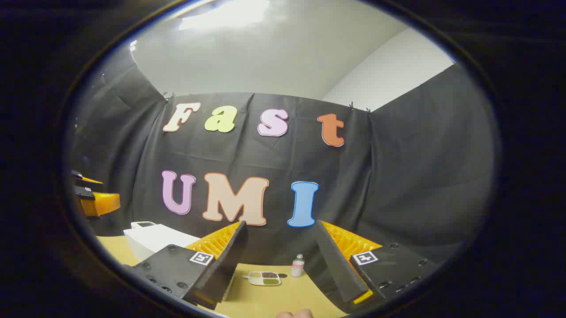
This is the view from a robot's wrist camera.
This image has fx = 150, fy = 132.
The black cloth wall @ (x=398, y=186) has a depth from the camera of 611 millimetres.
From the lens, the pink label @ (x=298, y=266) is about 533 millimetres away.
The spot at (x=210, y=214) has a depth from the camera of 695 millimetres.
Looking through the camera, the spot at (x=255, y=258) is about 662 millimetres away.
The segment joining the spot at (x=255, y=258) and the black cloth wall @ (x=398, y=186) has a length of 970 millimetres.
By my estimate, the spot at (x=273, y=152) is 861 millimetres from the camera.
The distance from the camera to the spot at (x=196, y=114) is 825 millimetres.
